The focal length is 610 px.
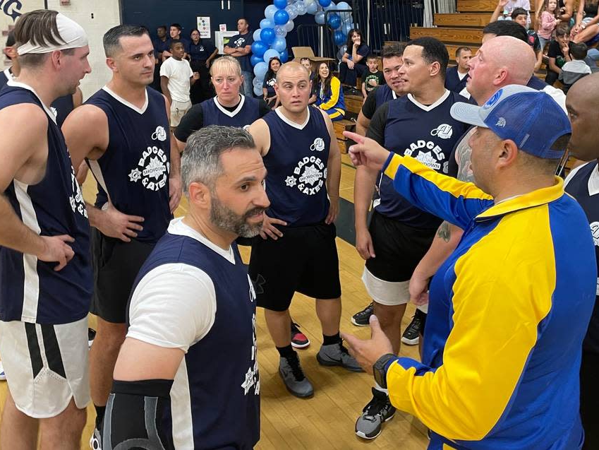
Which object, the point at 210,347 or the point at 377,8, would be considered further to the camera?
the point at 377,8

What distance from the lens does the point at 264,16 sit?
1529 centimetres

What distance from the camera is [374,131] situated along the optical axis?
355 cm

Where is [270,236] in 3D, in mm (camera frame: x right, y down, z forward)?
(-170, 67, 3588)

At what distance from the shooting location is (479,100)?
9.13ft

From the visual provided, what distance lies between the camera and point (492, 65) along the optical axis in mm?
2670

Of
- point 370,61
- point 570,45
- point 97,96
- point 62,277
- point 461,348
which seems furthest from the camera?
point 370,61

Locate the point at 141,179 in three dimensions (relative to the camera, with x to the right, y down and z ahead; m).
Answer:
(-0.82, -0.23, 3.18)

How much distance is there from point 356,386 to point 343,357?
25 centimetres

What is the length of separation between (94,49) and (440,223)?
12.8 m

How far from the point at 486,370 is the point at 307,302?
3.54 meters

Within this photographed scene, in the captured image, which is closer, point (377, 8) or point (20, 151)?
point (20, 151)

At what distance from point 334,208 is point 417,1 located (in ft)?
40.9

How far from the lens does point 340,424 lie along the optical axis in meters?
3.41

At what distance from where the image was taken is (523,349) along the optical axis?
1.45 meters

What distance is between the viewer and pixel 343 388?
12.3 feet

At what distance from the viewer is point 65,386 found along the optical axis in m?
2.46

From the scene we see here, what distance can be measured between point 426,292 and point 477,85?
989 millimetres

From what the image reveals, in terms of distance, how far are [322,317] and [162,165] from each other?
1400 millimetres

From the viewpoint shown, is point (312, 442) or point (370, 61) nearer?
point (312, 442)

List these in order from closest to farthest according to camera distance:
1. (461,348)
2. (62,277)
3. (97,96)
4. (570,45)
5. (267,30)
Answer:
(461,348) → (62,277) → (97,96) → (570,45) → (267,30)

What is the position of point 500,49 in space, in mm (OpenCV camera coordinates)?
(892, -776, 2673)

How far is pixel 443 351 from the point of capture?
5.46ft
